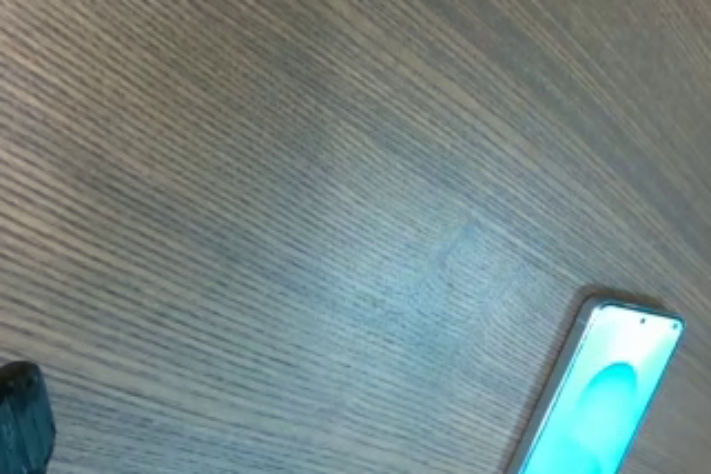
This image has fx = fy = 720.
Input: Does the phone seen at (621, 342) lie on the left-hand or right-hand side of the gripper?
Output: right
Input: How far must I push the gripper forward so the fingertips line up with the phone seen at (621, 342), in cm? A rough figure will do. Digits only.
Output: 17
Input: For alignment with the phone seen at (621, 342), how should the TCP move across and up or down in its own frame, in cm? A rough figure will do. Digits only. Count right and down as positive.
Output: 9, 14
